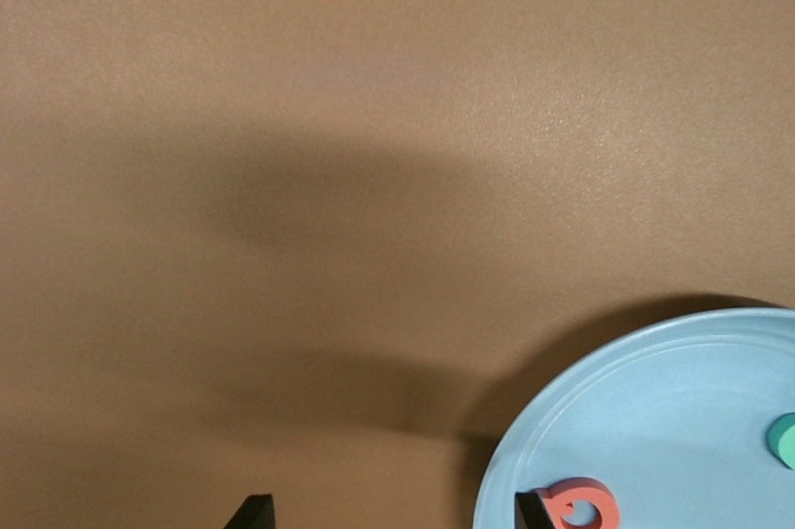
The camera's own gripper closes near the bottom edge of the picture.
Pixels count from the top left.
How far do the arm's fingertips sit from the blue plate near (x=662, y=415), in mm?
122
